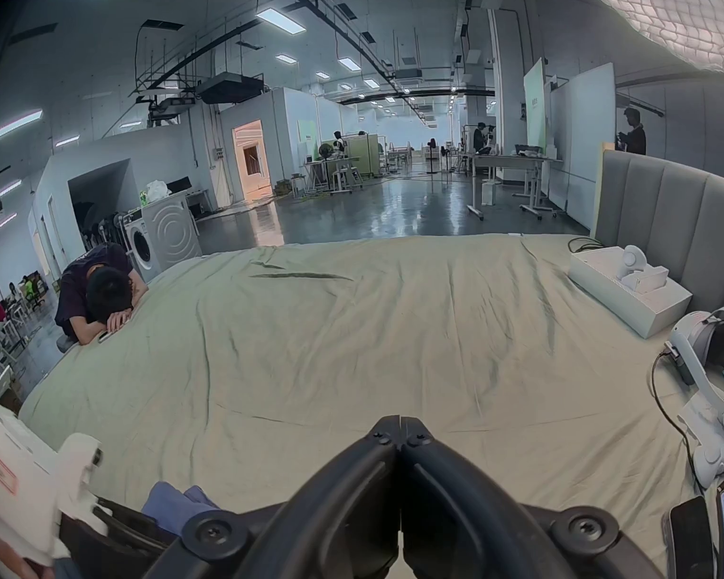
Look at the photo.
- point (496,161) observed depth: 8.4 ft
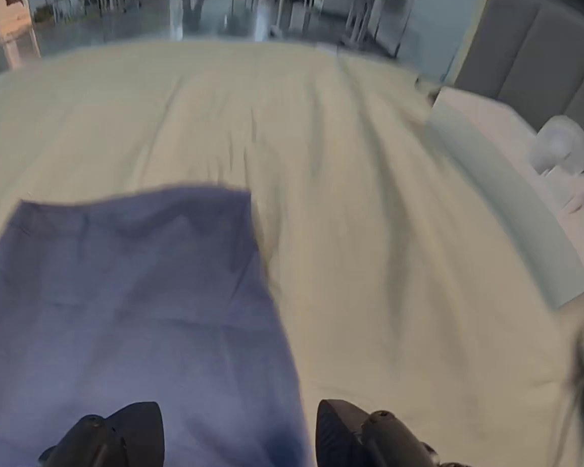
- point (196,41) observed depth: 1.6 ft
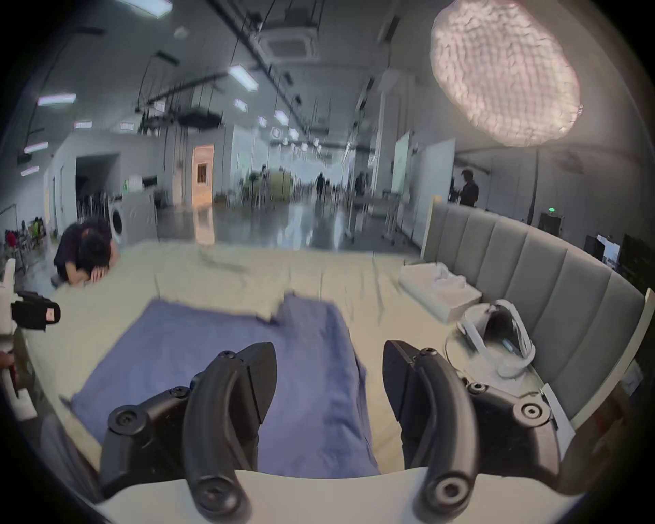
- point (192,209) observed depth: 17.0 ft
